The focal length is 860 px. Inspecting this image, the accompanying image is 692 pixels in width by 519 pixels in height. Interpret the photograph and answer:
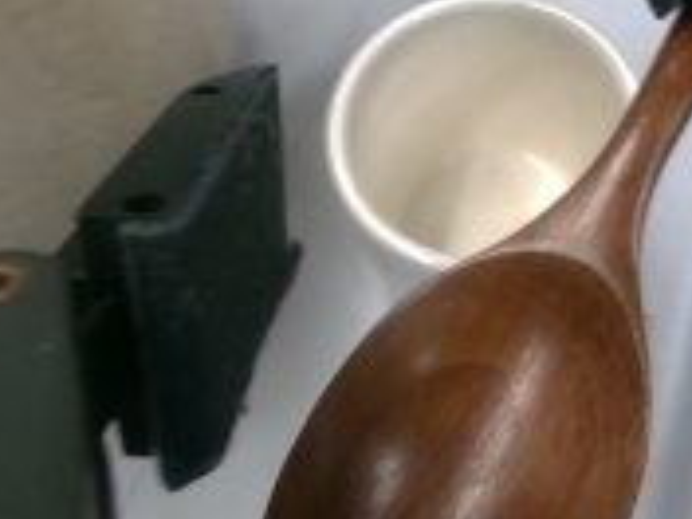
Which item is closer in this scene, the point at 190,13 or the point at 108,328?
the point at 108,328

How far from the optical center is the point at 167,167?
9.2cm

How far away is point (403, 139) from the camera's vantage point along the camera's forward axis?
0.202 m

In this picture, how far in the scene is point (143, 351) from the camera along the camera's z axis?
88 mm

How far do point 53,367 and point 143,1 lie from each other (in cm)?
12.6

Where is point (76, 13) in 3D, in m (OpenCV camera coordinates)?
(-0.049, -0.046, 0.163)

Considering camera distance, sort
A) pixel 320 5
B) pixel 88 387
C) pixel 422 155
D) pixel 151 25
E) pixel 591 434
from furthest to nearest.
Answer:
pixel 320 5 → pixel 422 155 → pixel 151 25 → pixel 591 434 → pixel 88 387

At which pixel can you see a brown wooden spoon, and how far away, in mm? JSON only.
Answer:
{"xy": [489, 450], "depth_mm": 94}

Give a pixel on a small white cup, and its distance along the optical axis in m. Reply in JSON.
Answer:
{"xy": [450, 135], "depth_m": 0.218}

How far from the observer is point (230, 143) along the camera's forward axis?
3.83 inches

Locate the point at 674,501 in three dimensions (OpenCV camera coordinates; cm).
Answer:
(7.9, 5.8, 19.9)

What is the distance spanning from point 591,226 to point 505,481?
0.036 metres

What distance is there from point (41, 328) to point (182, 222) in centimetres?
1.5

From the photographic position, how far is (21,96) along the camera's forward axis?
16.4 centimetres

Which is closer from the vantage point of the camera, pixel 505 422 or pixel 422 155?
pixel 505 422

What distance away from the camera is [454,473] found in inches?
3.66

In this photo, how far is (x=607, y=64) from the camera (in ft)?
0.542

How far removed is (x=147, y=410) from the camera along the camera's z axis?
0.300 feet

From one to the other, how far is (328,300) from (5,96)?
100 mm
